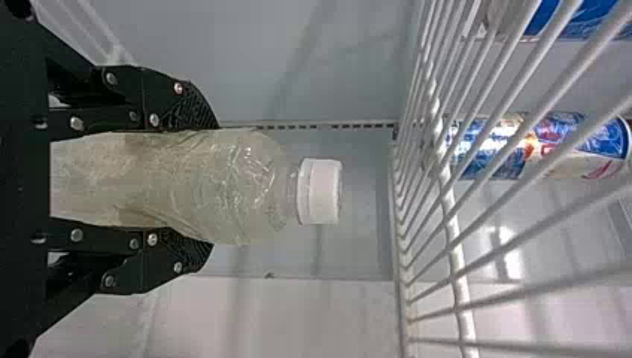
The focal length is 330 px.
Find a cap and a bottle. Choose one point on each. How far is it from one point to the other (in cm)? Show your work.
Cap: pixel (319, 185), depth ≈ 14.0 cm
Bottle: pixel (209, 182), depth ≈ 13.5 cm
Difference in the image plane ≈ 4.6 cm
Depth difference = 14.0 − 13.5 = 0.5 cm
Total distance = √(difference in the image plane² + depth difference²) = √(4.6² + 0.5²) = 4.6 cm
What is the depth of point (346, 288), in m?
0.354
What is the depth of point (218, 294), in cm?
36.2
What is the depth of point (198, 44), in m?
0.311
